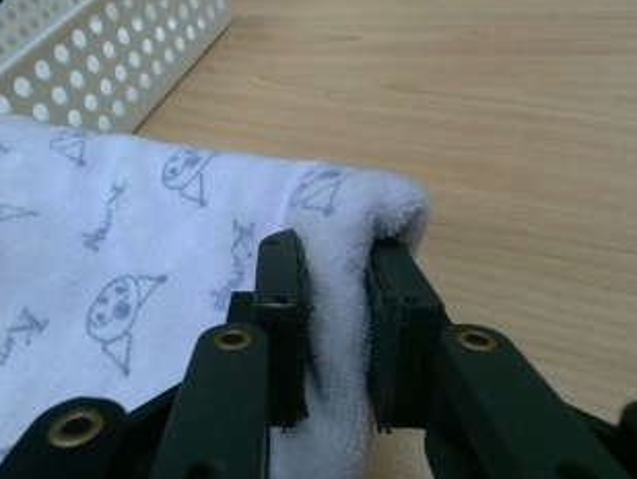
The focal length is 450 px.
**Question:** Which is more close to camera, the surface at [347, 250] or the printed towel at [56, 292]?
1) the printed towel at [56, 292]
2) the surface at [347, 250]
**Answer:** 2

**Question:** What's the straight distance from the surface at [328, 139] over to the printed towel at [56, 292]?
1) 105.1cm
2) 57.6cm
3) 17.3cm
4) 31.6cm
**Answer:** 3

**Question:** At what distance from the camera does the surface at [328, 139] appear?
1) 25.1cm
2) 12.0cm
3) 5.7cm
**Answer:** 1

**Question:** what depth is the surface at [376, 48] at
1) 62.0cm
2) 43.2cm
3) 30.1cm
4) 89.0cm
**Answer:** 3

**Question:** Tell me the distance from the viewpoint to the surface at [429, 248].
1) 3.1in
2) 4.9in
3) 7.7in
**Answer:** 3

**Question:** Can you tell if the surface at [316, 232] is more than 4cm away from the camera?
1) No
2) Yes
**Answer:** 2

